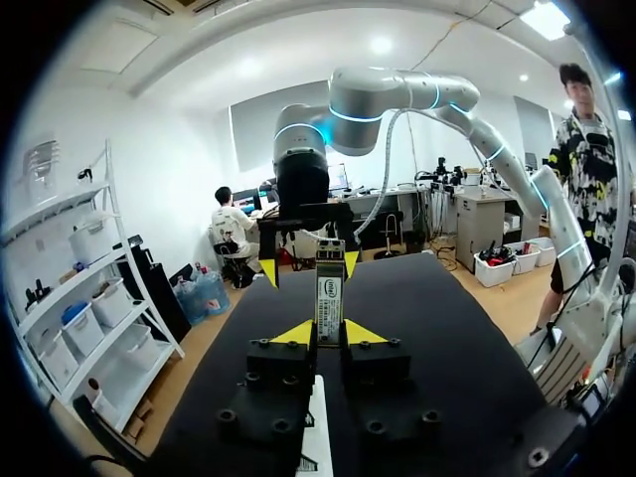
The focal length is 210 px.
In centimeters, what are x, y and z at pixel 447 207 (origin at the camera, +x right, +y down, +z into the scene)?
(140.6, -41.9, 213.8)

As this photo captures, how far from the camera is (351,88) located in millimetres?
255

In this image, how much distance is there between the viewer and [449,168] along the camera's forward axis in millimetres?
2674

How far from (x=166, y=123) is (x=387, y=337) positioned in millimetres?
3013

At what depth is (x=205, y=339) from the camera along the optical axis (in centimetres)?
146.7

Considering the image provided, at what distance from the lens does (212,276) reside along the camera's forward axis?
179.7 cm

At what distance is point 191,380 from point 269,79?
10.138 ft

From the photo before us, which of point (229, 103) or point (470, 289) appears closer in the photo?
point (470, 289)

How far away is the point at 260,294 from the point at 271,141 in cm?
281.7

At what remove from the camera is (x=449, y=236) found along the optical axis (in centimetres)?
244.5

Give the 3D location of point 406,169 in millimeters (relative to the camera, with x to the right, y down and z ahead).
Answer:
(1172, -1087, 2802)

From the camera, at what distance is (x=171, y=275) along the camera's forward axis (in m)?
1.841

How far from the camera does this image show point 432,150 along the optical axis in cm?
264.9

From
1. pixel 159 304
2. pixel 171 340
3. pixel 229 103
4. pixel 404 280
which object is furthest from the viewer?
pixel 229 103

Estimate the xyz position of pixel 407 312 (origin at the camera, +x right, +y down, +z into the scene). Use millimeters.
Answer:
(194, 168, 460)

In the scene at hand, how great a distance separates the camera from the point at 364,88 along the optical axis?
0.253m

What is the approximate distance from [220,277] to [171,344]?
857mm

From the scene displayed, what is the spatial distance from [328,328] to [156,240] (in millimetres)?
2400

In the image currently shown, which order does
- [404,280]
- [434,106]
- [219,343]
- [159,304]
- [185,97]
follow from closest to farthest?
1. [434,106]
2. [219,343]
3. [404,280]
4. [159,304]
5. [185,97]

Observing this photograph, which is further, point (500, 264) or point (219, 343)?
point (500, 264)

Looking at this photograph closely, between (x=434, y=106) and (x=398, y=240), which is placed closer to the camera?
(x=434, y=106)

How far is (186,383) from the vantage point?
98.4cm

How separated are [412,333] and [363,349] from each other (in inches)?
14.68
